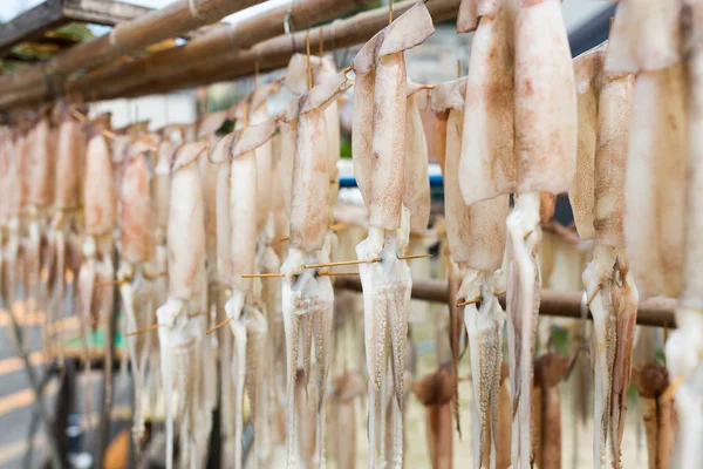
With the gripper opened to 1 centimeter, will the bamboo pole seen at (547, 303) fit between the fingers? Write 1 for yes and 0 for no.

0

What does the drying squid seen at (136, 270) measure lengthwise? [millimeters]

424

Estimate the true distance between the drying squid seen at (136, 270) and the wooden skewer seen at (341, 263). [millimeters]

493

